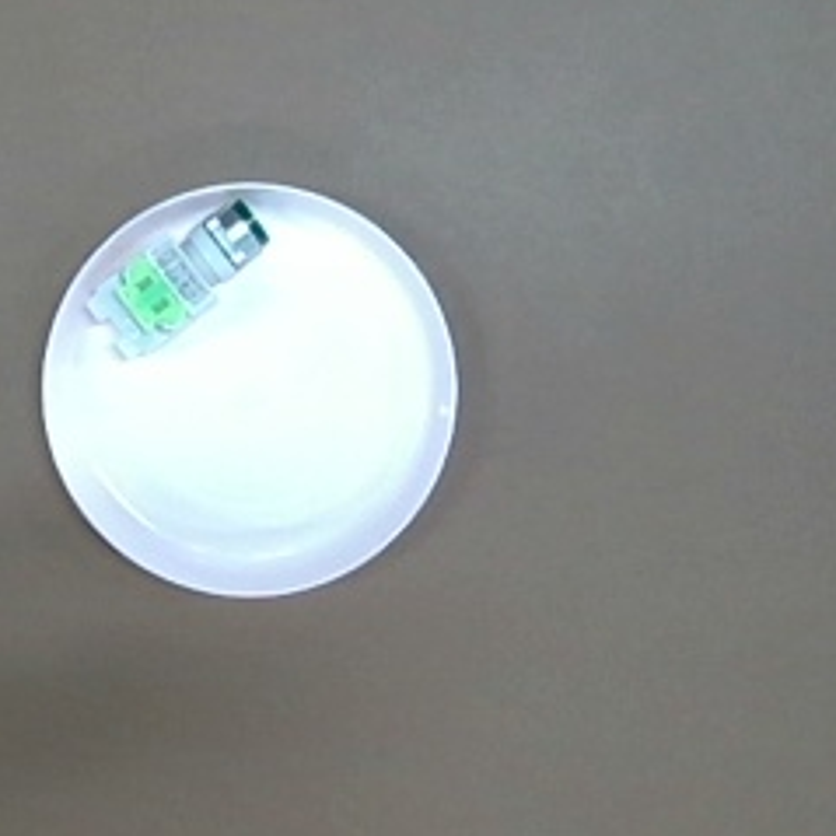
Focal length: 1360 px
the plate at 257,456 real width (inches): 7.3
